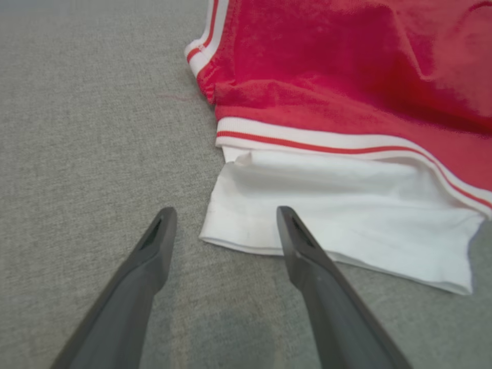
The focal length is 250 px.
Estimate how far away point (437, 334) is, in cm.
11.4
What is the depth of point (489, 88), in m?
0.147
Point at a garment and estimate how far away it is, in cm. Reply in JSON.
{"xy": [403, 88], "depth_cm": 15.1}
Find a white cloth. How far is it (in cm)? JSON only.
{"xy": [389, 224], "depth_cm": 12.7}
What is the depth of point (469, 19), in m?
0.146
